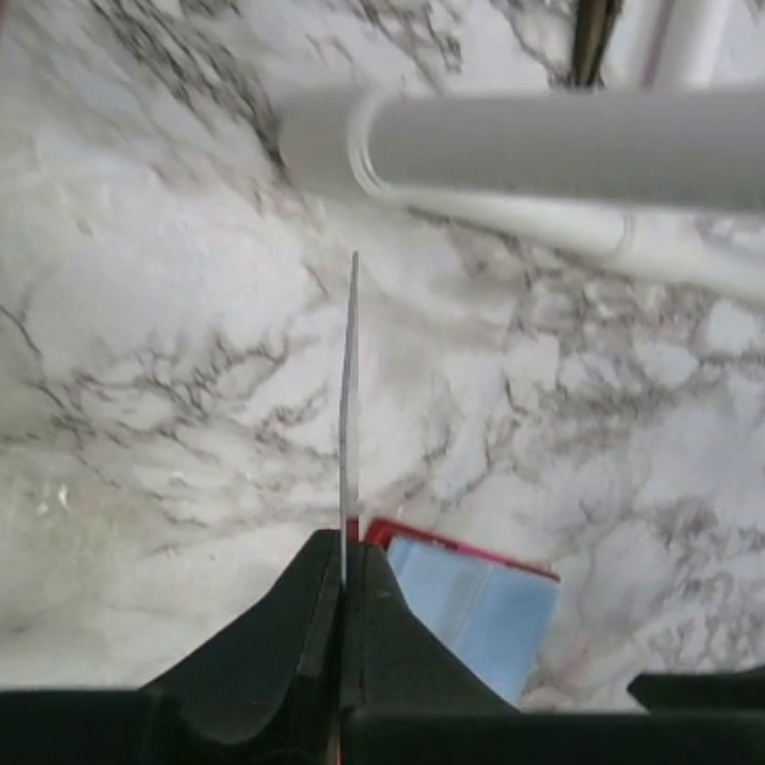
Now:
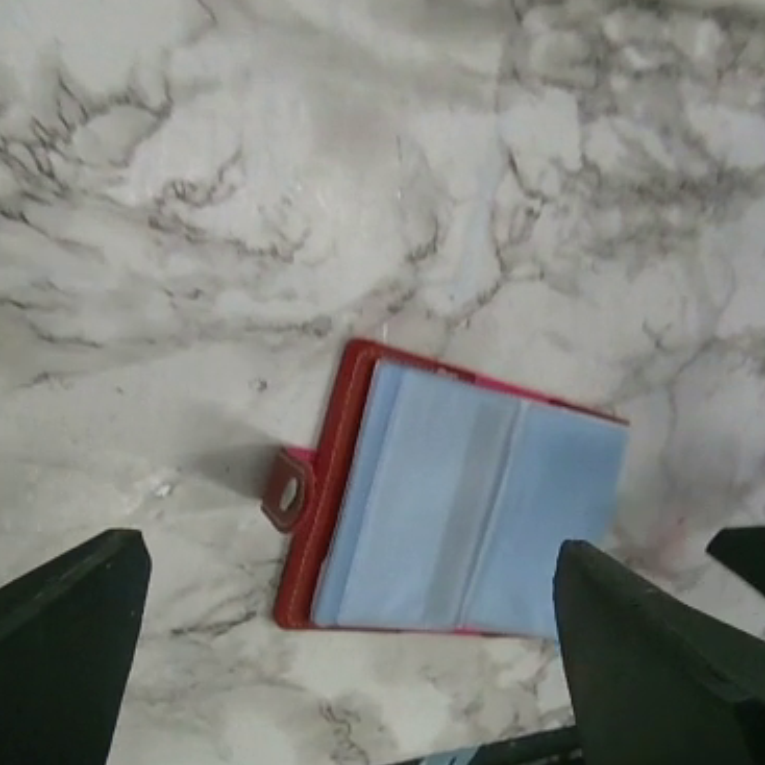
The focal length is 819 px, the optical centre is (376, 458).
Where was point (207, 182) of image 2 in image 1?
[299, 407]
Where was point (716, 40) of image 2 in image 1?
[661, 296]
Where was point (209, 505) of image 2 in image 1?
hidden
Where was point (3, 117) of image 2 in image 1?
[175, 367]
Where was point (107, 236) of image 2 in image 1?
[226, 447]
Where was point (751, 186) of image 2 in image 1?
[672, 398]
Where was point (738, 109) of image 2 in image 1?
[671, 343]
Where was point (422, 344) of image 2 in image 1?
[423, 521]
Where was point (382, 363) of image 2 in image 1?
[396, 538]
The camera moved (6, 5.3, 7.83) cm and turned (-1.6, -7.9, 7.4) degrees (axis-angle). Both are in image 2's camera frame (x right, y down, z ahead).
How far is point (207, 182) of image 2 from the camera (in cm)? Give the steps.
Same point in image 1: (299, 407)
Lens distortion: small
Corrected for the turn = (299, 407) rotated by (1.6, 7.9, -7.4) degrees = (404, 387)
Shift in y = 387 − 182 = 205 px
Pixels from centre = 387 − 458 = -71 px
Depth = (focal length × move down − pixels from centre × move ahead) ÷ shift = (819 × 5.3 − (-71) × 7.83) ÷ 205 = (4340.7 − (-555.93)) ÷ 205 = 4896.63 ÷ 205 = 23.9 cm
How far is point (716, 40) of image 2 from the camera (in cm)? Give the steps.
Same point in image 1: (661, 296)
Lens distortion: small
Corrected for the turn = (661, 296) rotated by (1.6, 7.9, -7.4) degrees = (770, 216)
Shift in y = 216 − 40 = 176 px
Pixels from centre = 216 − 458 = -242 px
Depth = (focal length × move down − pixels from centre × move ahead) ÷ shift = (819 × 5.3 − (-242) × 7.83) ÷ 176 = (4340.7 − (-1894.86)) ÷ 176 = 6235.56 ÷ 176 = 35.4 cm
